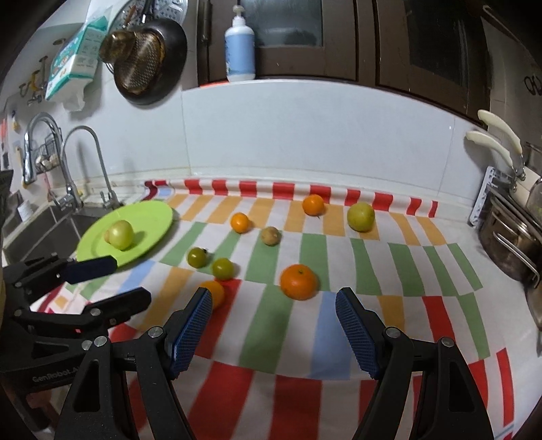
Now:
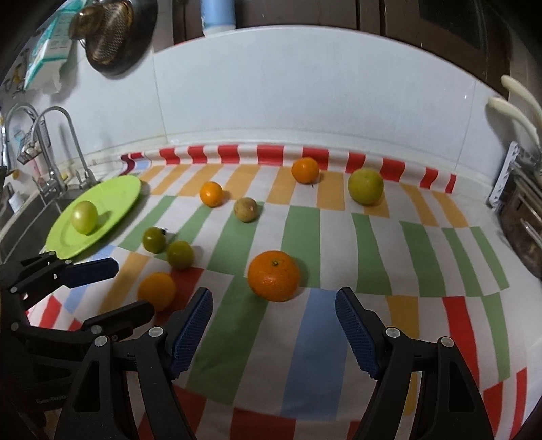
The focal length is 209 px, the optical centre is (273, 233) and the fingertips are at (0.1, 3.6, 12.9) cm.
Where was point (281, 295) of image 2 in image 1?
[305, 295]
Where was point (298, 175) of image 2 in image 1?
[308, 209]
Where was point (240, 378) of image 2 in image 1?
[279, 354]
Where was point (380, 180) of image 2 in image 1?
[372, 211]
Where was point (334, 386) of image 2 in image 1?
[346, 356]
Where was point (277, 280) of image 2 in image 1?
[302, 284]
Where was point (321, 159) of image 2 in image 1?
[325, 194]
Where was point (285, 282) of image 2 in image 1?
[307, 285]
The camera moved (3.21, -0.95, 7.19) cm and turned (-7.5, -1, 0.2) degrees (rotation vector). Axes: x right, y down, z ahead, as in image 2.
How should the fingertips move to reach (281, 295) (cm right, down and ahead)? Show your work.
In image 1: (305, 295)
Lens distortion: small
Corrected for the turn = (305, 295) rotated by (7.5, 1, -0.2) degrees = (308, 266)
Parallax in y = 266 - 295 = -29 px
Pixels from centre = 266 - 233 = 33 px
Depth = (focal length * move down - pixels from centre * move ahead) / parallax = (209 * (-0.95) - 33 * 7.19) / (-29) = (-198.55 - 237.27) / (-29) = -435.82 / (-29) = 15.0 cm
Right of the camera ≈ 0.6 cm
Down from the camera ≈ 4.6 cm
From the fingertips = (right, down, depth) - fingertips = (0.6, 4.6, 15.0) - (0.1, 3.6, 12.9) = (0.5, 1.0, 2.1) cm
Between the fingers? no
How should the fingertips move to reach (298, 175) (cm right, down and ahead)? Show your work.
In image 1: (308, 209)
Lens distortion: too large to triangulate
Depth by eye ≈ 28.9 cm
Right of the camera ≈ 3.6 cm
Down from the camera ≈ -8.2 cm
From the fingertips = (right, down, depth) - fingertips = (3.6, -8.2, 28.9) - (0.1, 3.6, 12.9) = (3.5, -11.8, 16.0) cm
Between the fingers? no
